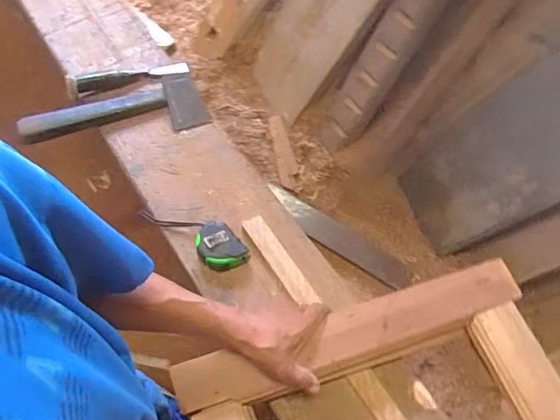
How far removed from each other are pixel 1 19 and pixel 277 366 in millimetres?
1804

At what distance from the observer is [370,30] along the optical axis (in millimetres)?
1191

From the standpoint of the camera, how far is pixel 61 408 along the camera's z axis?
0.941ft

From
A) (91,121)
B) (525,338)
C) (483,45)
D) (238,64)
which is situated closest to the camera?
(525,338)

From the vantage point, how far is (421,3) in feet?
3.65

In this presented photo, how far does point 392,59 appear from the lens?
1127 millimetres

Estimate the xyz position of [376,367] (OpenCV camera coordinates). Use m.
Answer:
(0.141, 0.231, 0.709)

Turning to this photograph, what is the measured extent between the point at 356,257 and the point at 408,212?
22.1 cm

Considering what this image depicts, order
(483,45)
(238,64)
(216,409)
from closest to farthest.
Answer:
(216,409), (483,45), (238,64)

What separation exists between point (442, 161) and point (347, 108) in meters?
0.30

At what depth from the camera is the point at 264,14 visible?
1374 millimetres

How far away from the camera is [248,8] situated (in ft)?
4.40

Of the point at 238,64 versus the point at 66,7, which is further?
the point at 238,64

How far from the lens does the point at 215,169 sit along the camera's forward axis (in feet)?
2.76

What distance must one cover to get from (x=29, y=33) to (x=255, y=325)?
1.67 metres

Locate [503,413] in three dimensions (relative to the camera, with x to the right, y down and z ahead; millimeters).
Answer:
(547, 500, 1213)

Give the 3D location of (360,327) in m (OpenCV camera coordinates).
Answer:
(0.107, 0.159, 0.651)

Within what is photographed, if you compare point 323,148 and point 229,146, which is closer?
point 229,146

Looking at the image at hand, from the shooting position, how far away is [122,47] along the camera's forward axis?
3.076ft

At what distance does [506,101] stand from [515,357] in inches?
26.45

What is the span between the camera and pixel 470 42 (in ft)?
4.14

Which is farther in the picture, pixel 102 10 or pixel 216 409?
pixel 102 10

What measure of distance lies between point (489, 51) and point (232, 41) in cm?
70.0
